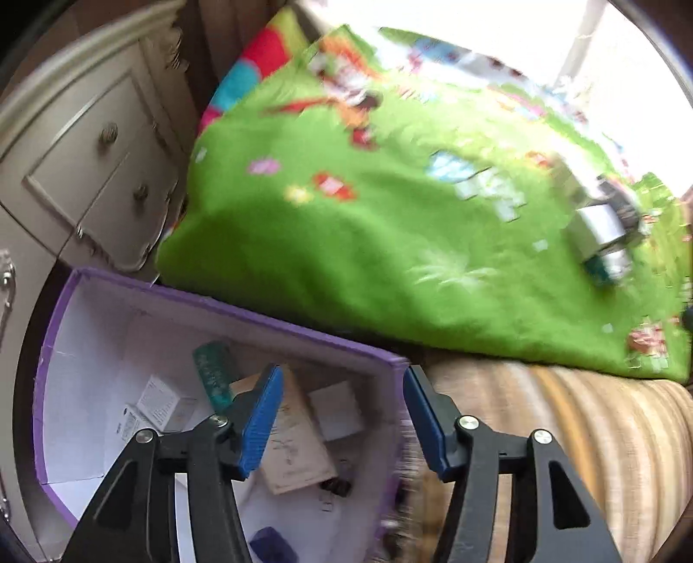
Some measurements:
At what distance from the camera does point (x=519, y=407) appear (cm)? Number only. 11.9
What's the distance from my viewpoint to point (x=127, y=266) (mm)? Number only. 291
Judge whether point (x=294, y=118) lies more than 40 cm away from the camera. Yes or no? no
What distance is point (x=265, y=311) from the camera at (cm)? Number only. 18.2
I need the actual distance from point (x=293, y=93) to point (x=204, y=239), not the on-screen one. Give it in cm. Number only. 19.9
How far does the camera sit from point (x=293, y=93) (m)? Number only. 0.226
